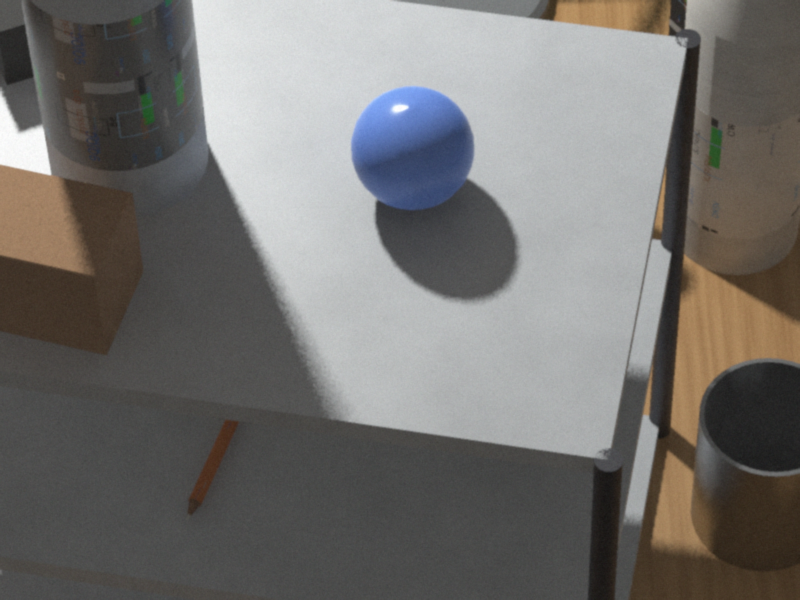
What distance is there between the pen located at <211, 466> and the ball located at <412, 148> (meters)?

0.27 metres

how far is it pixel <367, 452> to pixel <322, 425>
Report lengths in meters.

0.21 metres

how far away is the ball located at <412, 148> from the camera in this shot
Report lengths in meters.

1.67 metres

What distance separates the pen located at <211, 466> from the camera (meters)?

1.83 metres

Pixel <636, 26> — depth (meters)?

2.31 metres

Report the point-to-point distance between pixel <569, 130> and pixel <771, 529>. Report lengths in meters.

0.36 metres

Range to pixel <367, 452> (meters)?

1.84 metres

